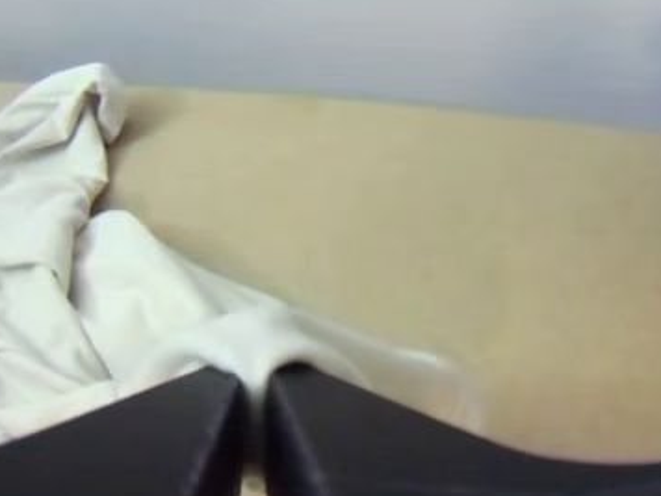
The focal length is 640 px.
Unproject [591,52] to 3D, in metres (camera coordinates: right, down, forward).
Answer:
(0.207, -0.147, 0.453)

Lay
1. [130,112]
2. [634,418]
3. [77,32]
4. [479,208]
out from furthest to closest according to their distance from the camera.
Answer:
[77,32], [130,112], [479,208], [634,418]

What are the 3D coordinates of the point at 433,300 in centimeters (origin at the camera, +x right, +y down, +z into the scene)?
(5.7, 2.9, 35.2)

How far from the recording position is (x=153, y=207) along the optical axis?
17.24 inches

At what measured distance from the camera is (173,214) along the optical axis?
1.407ft

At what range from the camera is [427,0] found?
0.469 meters

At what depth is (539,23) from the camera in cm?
45.1

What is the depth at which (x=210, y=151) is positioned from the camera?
1.545ft

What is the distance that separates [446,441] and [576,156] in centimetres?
39.2

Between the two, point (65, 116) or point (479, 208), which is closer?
point (479, 208)

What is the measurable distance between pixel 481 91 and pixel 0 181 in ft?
1.299

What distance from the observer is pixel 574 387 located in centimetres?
30.3

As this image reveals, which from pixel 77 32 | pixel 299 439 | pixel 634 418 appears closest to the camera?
pixel 299 439

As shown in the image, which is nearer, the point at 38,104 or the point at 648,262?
the point at 648,262

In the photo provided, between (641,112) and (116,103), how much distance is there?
0.431 meters

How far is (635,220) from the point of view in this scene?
0.368m

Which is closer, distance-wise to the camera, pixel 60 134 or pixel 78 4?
pixel 60 134

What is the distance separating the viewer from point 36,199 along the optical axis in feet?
1.408

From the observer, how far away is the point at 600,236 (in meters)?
0.365

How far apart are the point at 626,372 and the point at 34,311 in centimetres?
33.9

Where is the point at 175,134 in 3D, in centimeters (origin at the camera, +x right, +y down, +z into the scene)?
(-12.3, -9.0, 49.5)

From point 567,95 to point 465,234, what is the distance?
190mm

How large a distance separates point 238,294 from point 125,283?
0.229 ft
